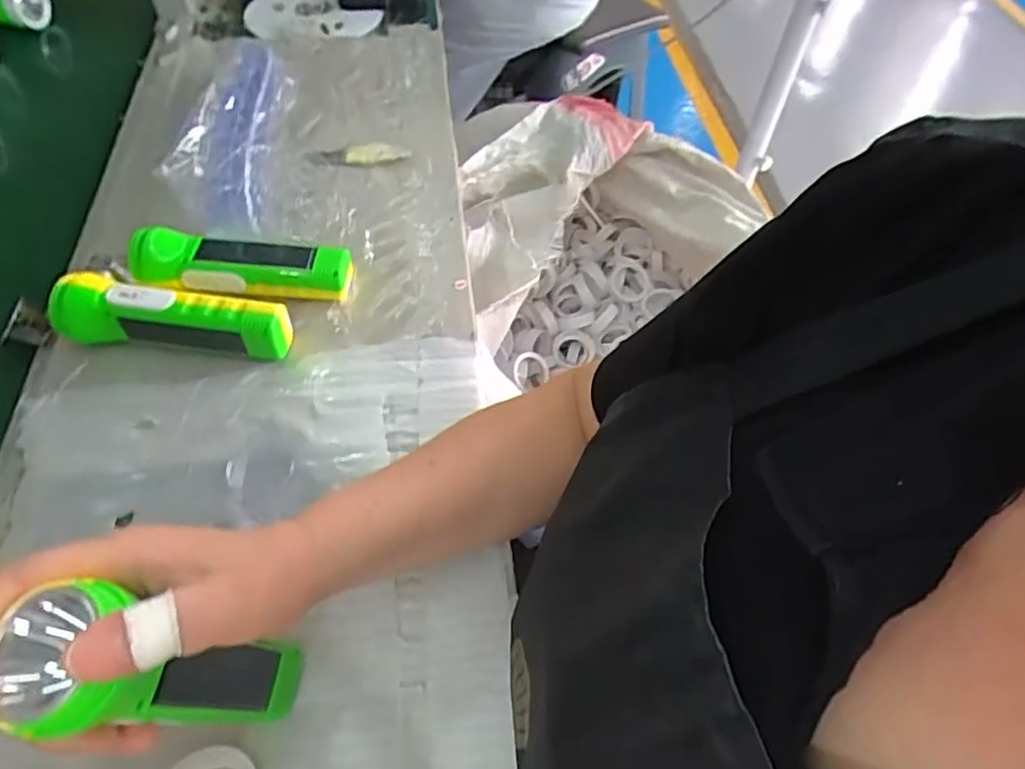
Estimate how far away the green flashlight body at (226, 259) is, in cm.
50.9
